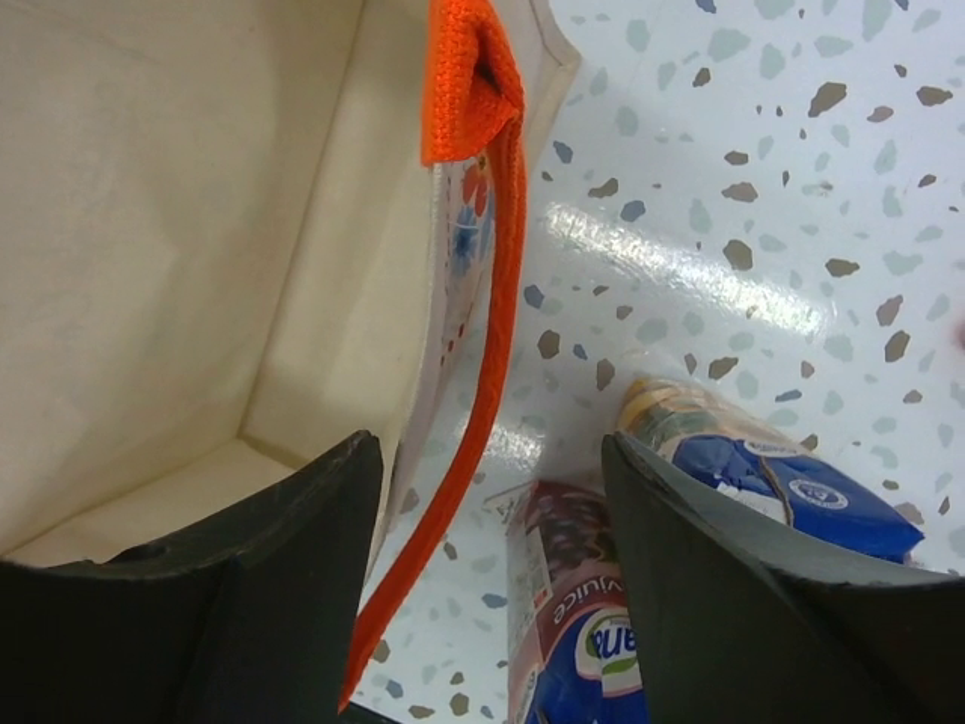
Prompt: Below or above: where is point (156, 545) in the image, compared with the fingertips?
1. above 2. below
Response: 2

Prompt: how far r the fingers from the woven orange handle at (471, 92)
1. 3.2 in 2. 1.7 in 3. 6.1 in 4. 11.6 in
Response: 1

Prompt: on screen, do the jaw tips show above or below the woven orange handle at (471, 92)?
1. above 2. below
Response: 2

